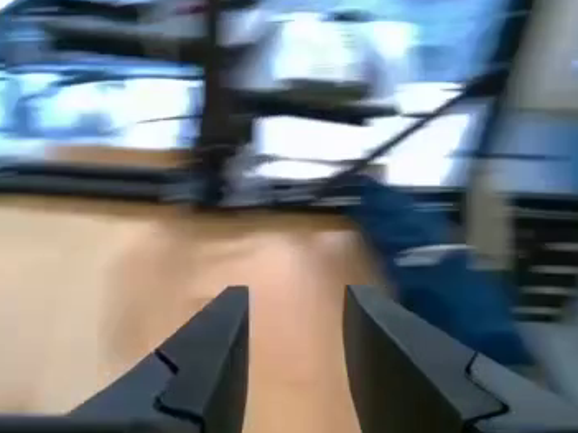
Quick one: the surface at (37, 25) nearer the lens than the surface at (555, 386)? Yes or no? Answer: No.
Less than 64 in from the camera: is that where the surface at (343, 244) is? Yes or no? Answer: Yes.
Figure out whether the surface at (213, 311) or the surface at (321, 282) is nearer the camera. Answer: The surface at (213, 311).
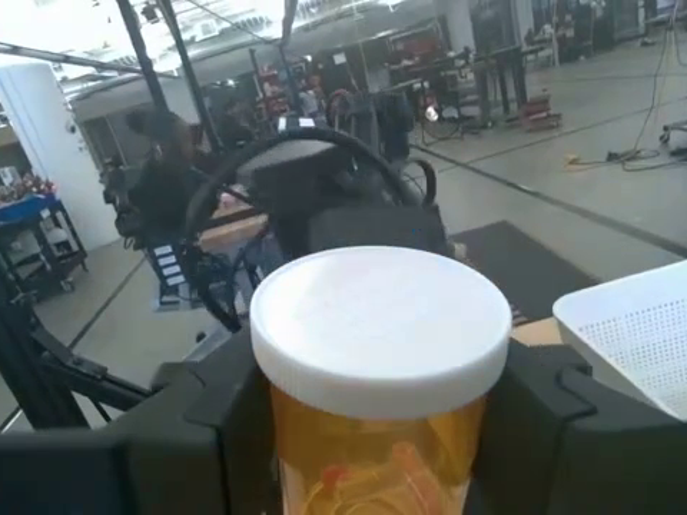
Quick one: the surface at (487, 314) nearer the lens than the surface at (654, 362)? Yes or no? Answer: Yes.
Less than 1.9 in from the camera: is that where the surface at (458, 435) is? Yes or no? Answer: No.
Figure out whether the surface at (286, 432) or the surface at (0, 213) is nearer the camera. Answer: The surface at (286, 432).
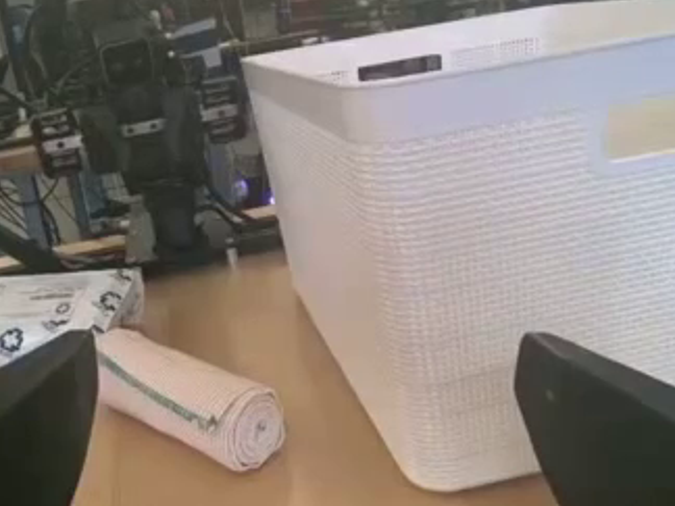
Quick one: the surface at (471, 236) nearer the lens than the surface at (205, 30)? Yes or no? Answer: Yes.
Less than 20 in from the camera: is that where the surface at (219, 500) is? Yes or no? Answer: Yes.
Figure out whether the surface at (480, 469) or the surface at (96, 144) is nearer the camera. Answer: The surface at (480, 469).
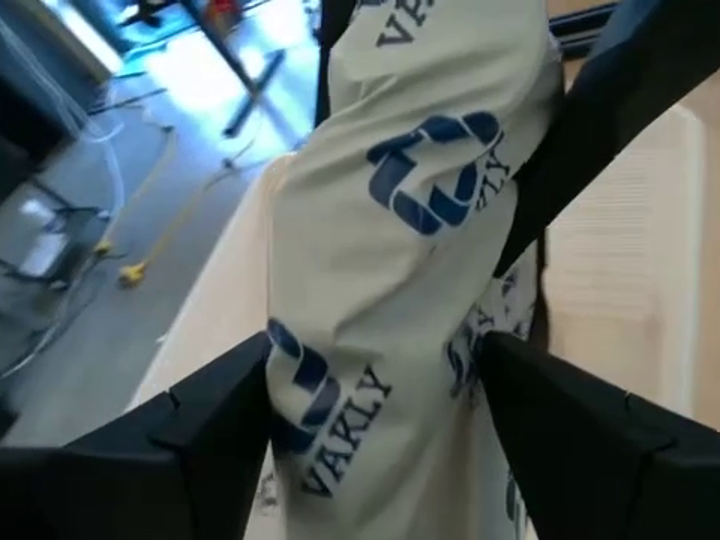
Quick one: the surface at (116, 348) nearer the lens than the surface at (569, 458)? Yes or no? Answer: No.
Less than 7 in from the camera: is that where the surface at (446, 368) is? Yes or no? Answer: Yes.
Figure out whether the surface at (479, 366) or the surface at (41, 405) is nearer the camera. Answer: The surface at (479, 366).
